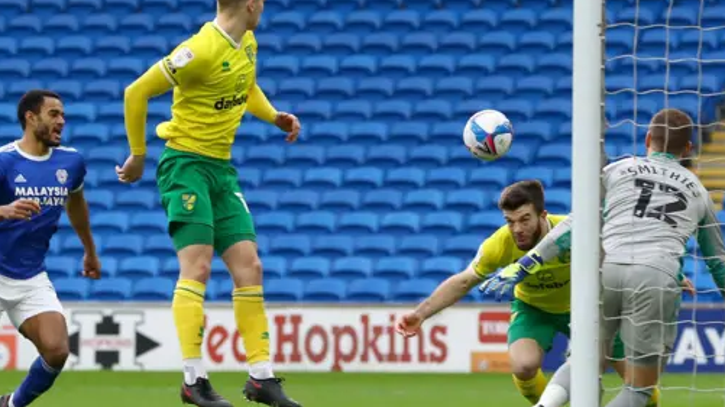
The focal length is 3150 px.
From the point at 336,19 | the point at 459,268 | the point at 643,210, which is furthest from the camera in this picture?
the point at 336,19

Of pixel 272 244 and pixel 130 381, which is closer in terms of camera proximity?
pixel 130 381

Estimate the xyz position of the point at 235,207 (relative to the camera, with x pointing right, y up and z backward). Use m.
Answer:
(-0.67, -0.02, -16.65)

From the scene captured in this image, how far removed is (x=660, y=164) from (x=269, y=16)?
1185 inches

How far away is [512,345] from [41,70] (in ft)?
91.0

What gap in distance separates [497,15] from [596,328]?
3203 cm

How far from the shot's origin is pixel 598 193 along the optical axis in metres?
12.7

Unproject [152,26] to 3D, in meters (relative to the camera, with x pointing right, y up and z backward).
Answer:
(-3.03, 2.55, -45.57)

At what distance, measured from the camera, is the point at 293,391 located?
29.5m

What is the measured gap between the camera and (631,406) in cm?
1475

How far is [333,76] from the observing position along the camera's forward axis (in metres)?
43.9

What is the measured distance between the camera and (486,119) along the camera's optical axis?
17135mm

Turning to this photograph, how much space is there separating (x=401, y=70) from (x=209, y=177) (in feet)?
90.1

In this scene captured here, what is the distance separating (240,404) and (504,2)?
62.2 ft

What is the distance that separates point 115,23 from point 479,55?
5.86 meters

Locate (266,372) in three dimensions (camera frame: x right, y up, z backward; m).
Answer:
(-0.48, -0.85, -15.90)

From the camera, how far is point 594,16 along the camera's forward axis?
1261 cm

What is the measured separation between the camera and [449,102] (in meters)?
42.4

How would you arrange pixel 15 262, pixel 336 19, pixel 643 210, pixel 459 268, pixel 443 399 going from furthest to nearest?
pixel 336 19, pixel 459 268, pixel 443 399, pixel 15 262, pixel 643 210

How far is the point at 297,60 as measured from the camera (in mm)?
44031

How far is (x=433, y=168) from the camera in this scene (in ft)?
135

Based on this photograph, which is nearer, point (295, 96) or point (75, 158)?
point (75, 158)

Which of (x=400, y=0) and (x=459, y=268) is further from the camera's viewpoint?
(x=400, y=0)
